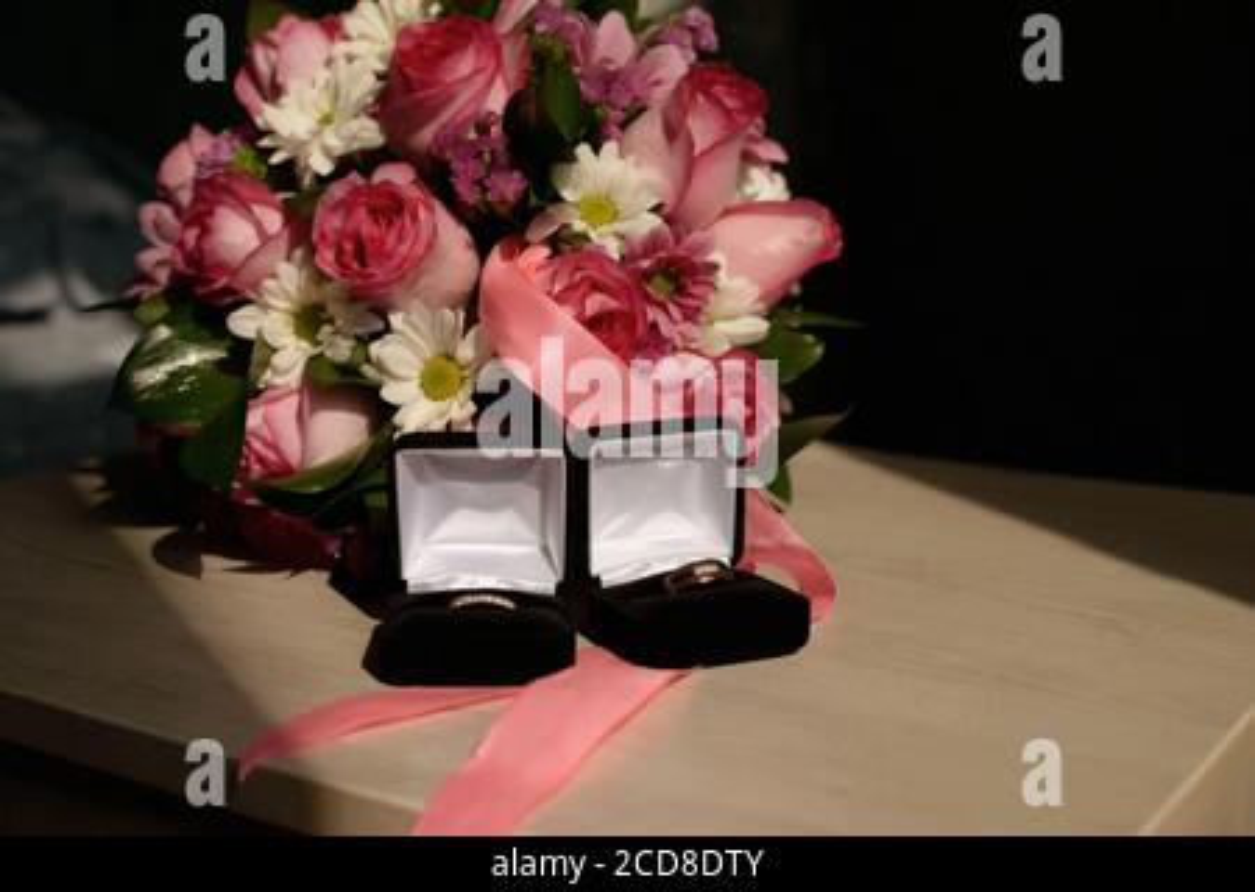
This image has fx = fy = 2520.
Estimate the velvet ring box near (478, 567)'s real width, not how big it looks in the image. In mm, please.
I'd estimate 47 mm.
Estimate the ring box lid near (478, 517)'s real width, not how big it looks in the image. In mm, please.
I'd estimate 51 mm.
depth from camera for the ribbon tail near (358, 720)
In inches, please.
Somewhere near 25 in.
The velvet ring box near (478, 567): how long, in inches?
Maybe 3 in.
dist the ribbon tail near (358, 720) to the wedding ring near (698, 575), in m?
About 0.11 m.
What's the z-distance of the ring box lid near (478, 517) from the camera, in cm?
The depth is 73 cm.
